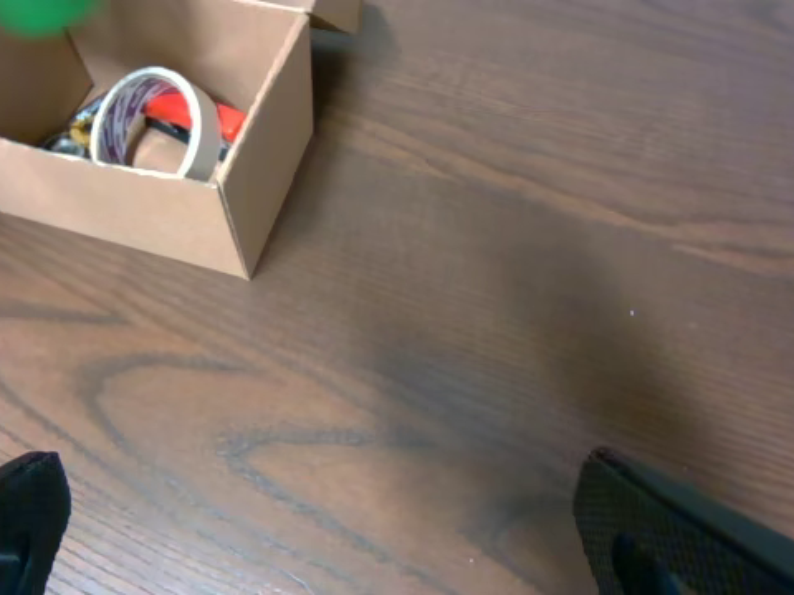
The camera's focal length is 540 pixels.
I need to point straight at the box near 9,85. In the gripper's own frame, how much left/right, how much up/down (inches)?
left 8.0, up 2.0
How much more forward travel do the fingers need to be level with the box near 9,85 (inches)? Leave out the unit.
11.7
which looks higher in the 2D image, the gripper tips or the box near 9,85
the box near 9,85
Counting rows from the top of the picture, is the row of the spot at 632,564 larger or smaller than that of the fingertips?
larger
